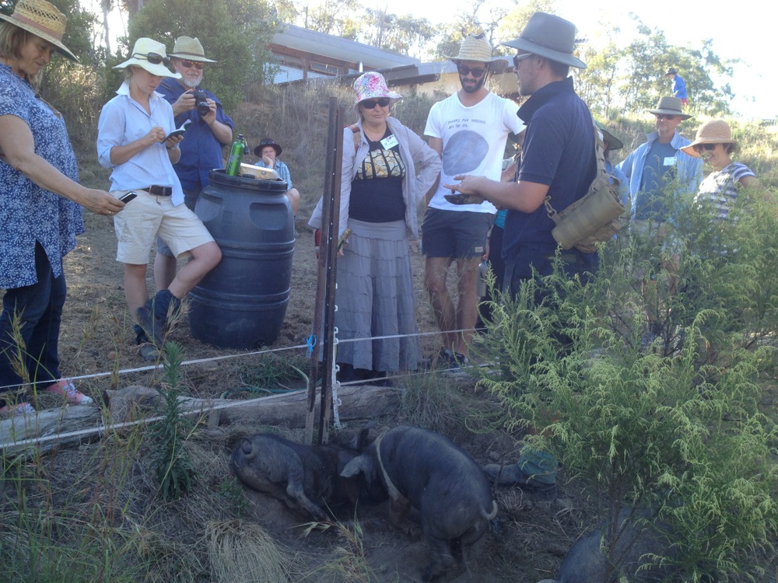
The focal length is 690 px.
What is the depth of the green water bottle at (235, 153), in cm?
474.6
